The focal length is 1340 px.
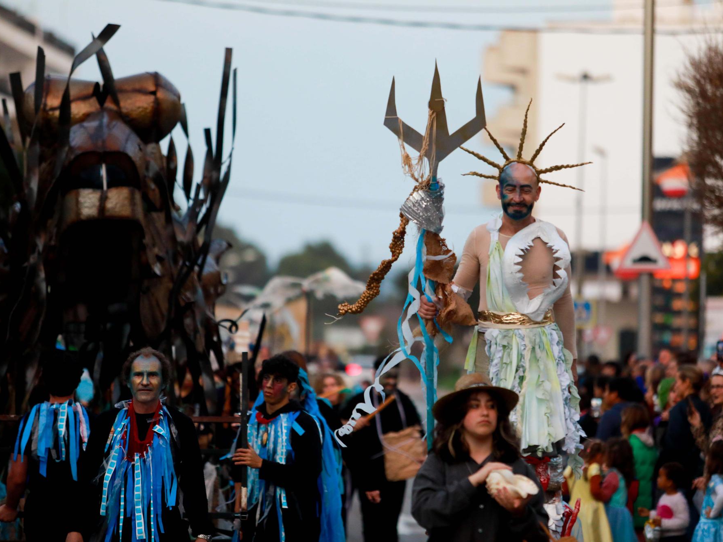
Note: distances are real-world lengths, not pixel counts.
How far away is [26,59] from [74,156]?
55.3 metres

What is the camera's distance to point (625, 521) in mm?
9969

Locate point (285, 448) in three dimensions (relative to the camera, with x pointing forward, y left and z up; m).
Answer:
(7.79, 0.44, -1.03)

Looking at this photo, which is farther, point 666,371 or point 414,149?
point 666,371

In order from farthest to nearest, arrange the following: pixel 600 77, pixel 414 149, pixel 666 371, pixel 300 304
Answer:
pixel 600 77
pixel 300 304
pixel 666 371
pixel 414 149

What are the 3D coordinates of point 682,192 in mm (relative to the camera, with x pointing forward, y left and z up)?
(49843, -11956, 2925)

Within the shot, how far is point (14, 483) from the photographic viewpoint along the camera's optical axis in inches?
288

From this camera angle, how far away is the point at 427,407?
6744 mm

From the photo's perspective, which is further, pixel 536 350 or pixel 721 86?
pixel 721 86

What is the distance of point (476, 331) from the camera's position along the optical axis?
7292mm

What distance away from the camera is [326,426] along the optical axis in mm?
8369

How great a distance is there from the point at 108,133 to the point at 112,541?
393cm

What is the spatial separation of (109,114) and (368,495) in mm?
4003

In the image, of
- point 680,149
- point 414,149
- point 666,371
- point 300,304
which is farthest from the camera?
point 300,304

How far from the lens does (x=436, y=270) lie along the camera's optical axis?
22.2 feet

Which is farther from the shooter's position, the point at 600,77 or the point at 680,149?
the point at 600,77

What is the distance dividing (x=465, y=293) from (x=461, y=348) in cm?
6241

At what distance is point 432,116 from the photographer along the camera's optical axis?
6.68 metres

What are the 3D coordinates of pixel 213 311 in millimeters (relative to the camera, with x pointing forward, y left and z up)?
(10893, 1202, -330)

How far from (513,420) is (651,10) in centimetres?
1139

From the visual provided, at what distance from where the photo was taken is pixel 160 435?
6711mm

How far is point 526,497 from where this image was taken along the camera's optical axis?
509cm

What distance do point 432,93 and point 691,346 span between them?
1913 inches
